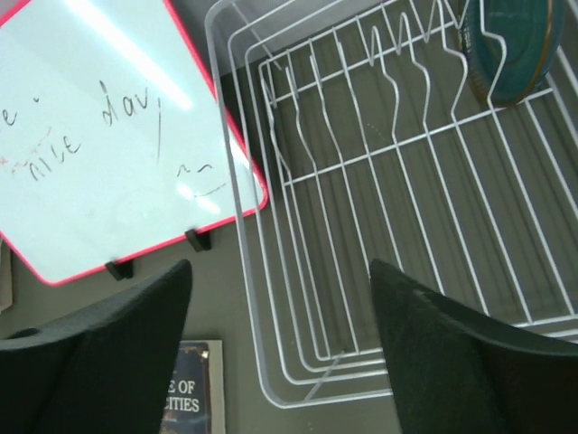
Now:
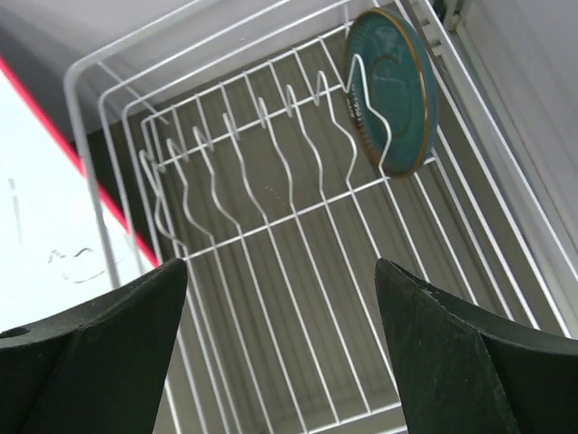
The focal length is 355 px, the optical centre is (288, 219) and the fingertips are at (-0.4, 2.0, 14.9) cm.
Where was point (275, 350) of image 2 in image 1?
[366, 275]
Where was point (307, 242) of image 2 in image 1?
[407, 173]
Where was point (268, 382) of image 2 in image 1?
[355, 303]
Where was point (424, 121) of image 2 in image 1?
[546, 37]
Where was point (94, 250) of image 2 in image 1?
[213, 166]
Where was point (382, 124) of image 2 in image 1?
[496, 47]
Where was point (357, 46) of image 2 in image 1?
out of view
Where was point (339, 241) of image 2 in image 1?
[439, 174]
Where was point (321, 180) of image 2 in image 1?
[425, 113]
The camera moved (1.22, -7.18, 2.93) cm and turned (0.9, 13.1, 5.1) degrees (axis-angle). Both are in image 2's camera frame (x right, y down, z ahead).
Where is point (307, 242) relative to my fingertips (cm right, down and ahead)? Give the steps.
Same point in image 1: (407, 173)
Lens distortion: small
Without the rotation = (407, 173) rotated by (-0.9, -13.1, -5.1) degrees = (318, 174)
Parallax in y = 174 - 242 = -68 px
Pixels from centre = 174 - 219 = -45 px
Depth = (focal length * move down - pixels from centre * move ahead) / parallax = (355 * (-7.18) - (-45) * 2.93) / (-68) = (-2548.9 - (-131.85)) / (-68) = -2417.05 / (-68) = 35.5 cm
Right of the camera = (x - centre x) * depth / focal length = (307 - 288) * 35.5 / 355 = 1.9 cm
Down from the camera = (y - centre y) * depth / focal length = (242 - 219) * 35.5 / 355 = 2.3 cm
From the fingertips = (right, down, depth) - fingertips = (1.9, 2.3, 35.5) - (-0.4, 2.0, 14.9) = (2.3, 0.3, 20.6) cm
Between the fingers? no
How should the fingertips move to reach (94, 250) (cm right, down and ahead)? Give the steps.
Same point in image 1: (213, 166)
Lens distortion: small
Without the rotation = (213, 166) rotated by (-0.9, -13.1, -5.1) degrees = (118, 179)
Parallax in y = 179 - 250 = -71 px
Pixels from centre = 179 - 219 = -40 px
Depth = (focal length * move down - pixels from centre * move ahead) / parallax = (355 * (-7.18) - (-40) * 2.93) / (-71) = (-2548.9 - (-117.2)) / (-71) = -2431.7 / (-71) = 34.2 cm
Right of the camera ≈ -18.9 cm
Down from the camera ≈ 2.9 cm
From the fingertips = (right, down, depth) - fingertips = (-18.9, 2.9, 34.2) - (-0.4, 2.0, 14.9) = (-18.5, 0.9, 19.3) cm
Between the fingers? no
